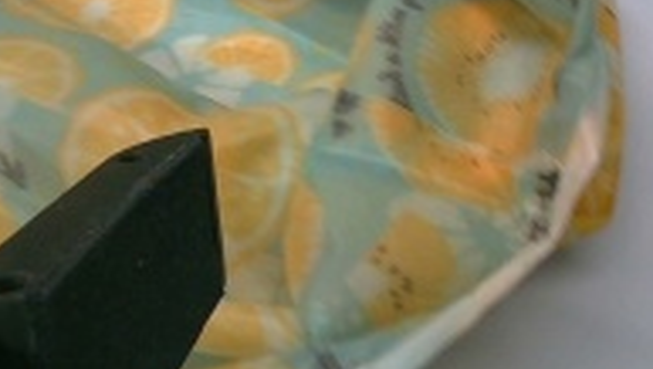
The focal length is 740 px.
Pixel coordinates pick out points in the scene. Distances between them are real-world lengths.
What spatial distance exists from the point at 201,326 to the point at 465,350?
0.095m

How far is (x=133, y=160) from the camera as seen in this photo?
0.088 m

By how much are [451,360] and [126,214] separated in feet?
0.369

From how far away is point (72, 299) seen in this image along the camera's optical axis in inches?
2.77

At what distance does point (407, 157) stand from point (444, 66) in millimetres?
27

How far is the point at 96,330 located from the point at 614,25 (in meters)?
0.150

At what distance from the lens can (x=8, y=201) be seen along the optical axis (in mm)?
178

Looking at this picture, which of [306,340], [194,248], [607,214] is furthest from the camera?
[607,214]

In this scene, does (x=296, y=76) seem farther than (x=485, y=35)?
Yes

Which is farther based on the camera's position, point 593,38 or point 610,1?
point 610,1

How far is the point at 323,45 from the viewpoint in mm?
228

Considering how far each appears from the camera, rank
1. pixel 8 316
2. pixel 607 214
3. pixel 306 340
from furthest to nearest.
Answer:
pixel 607 214 > pixel 306 340 > pixel 8 316

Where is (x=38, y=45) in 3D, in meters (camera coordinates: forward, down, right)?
(0.184, -0.033, -0.065)

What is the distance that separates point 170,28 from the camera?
0.248m

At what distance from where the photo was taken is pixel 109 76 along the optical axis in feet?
0.573

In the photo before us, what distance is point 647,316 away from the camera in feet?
0.549

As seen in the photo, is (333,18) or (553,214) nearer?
(553,214)

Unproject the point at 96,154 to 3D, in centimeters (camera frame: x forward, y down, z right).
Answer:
(16.3, -0.7, -4.6)

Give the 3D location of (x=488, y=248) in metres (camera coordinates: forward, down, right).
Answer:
(0.151, 0.013, 0.034)

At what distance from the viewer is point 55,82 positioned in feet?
0.574

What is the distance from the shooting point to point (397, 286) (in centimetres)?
14.3

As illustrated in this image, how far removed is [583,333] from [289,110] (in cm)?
8.6
